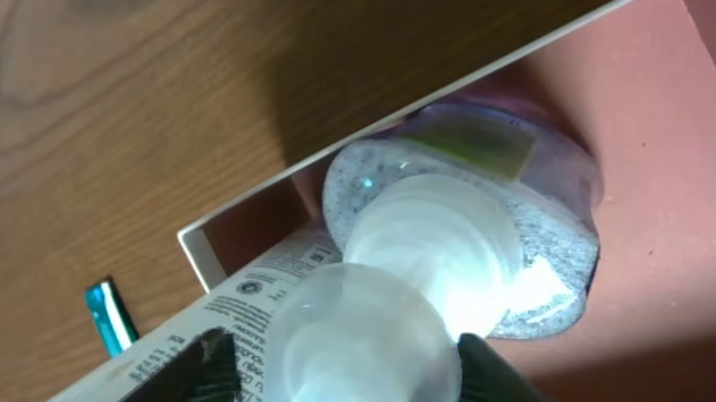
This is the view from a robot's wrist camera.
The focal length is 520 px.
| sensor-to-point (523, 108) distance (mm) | 223 |
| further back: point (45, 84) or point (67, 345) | point (67, 345) |
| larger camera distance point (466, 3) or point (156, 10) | point (156, 10) |
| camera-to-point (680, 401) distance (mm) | 237 |
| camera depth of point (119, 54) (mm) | 289 |
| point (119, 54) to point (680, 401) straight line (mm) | 336 |
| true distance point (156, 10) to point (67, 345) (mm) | 269 |
